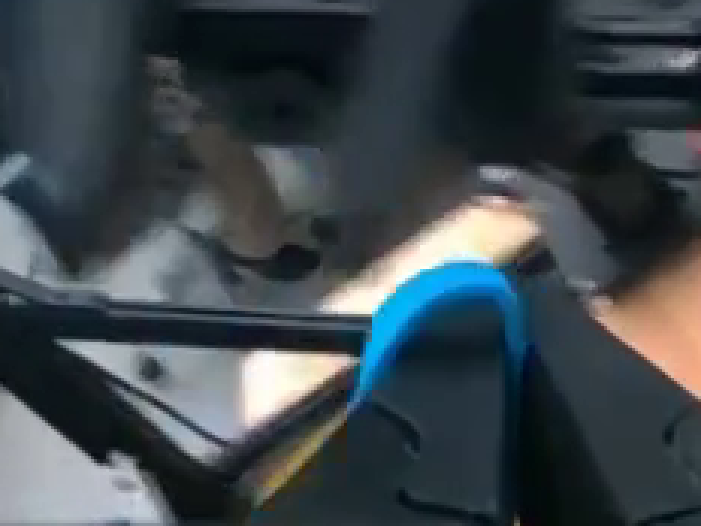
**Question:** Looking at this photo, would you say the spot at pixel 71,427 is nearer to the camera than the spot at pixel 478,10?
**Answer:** No.

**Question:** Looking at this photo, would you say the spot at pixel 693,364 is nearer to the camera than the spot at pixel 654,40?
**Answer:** No.

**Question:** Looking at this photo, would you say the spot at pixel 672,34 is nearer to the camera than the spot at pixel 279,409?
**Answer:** Yes.

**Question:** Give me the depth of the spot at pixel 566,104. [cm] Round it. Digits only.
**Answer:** 18

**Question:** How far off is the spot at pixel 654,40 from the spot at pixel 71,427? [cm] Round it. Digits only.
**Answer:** 54

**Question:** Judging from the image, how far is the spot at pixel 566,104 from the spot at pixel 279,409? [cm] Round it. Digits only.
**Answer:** 60

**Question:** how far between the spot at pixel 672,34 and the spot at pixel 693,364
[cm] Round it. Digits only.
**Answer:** 41

